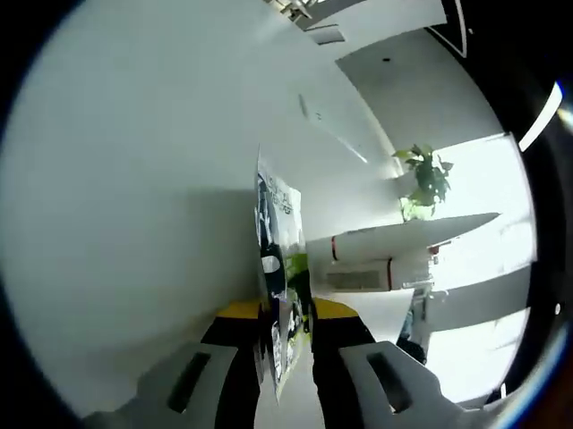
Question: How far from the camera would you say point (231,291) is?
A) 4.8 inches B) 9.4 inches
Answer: A) 4.8 inches

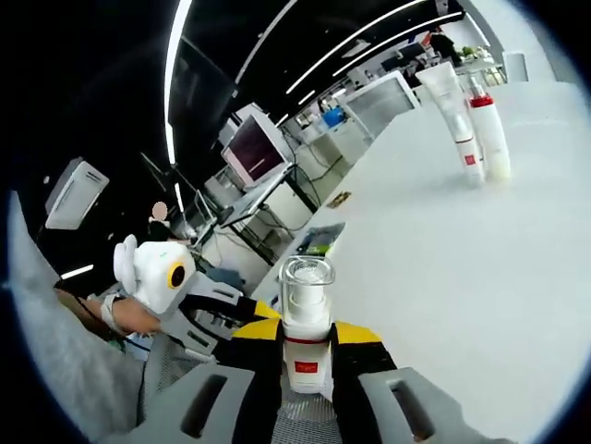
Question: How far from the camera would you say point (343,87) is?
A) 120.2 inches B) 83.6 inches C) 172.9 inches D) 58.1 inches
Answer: C) 172.9 inches

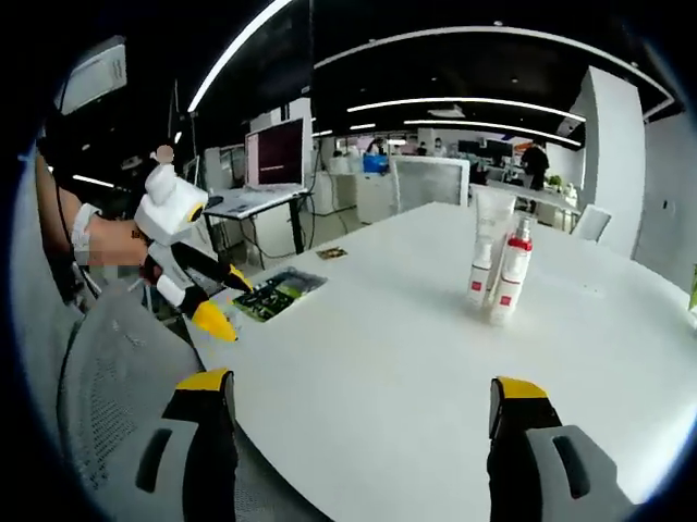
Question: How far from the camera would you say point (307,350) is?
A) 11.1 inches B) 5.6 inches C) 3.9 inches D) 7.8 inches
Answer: A) 11.1 inches

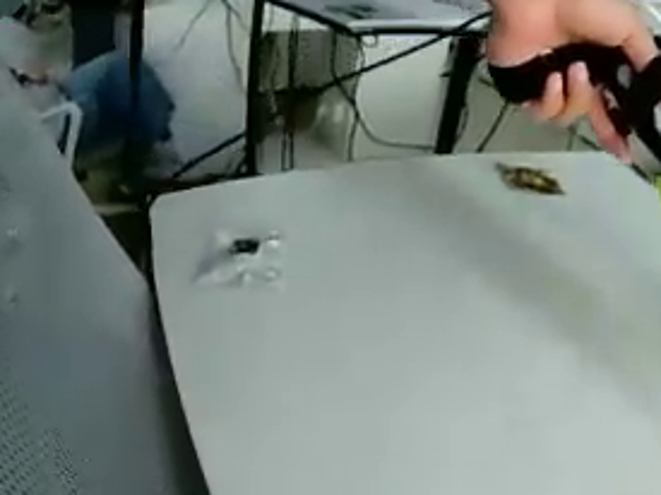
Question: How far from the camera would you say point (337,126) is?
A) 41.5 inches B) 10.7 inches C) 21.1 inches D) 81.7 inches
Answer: D) 81.7 inches

